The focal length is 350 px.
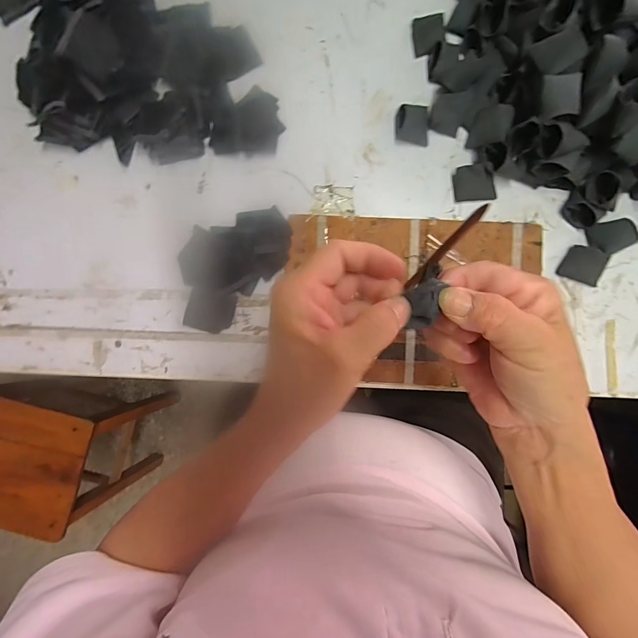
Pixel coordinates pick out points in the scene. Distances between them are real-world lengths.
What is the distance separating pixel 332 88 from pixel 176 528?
45.3 centimetres

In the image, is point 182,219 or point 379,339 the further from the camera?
point 182,219

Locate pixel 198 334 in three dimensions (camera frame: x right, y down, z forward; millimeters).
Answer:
(-137, 18, 392)

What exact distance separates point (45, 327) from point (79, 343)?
45 millimetres

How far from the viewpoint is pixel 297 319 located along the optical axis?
17.2 centimetres

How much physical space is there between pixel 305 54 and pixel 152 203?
0.248 meters

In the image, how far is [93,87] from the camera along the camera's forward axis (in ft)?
1.218

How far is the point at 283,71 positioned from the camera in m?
0.398

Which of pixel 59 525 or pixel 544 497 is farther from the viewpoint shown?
pixel 59 525

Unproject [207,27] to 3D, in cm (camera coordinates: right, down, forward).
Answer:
(-12.9, -33.9, 40.2)

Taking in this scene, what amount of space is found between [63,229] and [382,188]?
1.226ft

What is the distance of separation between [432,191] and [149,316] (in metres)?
0.350

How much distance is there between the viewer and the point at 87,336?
395 mm

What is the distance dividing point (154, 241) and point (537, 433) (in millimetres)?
400

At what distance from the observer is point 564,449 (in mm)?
192

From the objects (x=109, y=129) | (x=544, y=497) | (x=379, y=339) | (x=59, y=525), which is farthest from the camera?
(x=59, y=525)

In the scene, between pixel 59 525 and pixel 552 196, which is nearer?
pixel 552 196

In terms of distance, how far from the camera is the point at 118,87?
382mm

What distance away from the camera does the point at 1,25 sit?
1.395 ft

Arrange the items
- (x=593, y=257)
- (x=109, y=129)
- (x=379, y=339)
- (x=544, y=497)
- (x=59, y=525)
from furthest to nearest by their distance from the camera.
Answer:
(x=59, y=525) > (x=109, y=129) > (x=593, y=257) > (x=544, y=497) > (x=379, y=339)

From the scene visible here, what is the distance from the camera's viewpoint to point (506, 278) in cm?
18.7

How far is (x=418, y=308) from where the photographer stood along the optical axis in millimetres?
186

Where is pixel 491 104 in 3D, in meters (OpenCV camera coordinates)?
(0.183, -0.228, 0.366)
